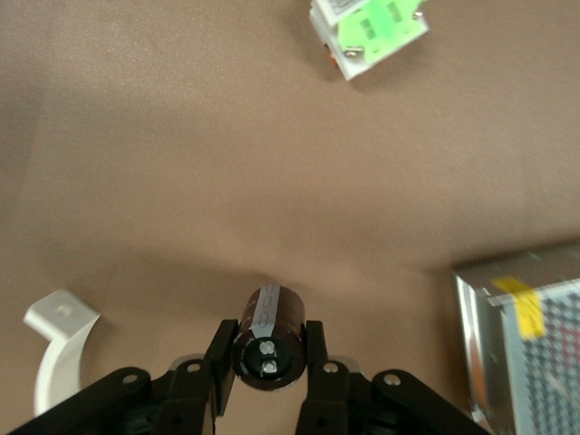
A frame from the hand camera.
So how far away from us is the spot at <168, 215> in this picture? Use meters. 0.181 metres.
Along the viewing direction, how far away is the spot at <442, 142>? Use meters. 0.173 metres.
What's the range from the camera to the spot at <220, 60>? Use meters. 0.164 metres.
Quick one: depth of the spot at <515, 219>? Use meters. 0.183 metres.
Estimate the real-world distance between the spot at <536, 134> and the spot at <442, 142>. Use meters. 0.047 metres.
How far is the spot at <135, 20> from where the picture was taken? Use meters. 0.160 metres.
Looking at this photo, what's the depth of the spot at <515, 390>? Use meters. 0.166 metres.
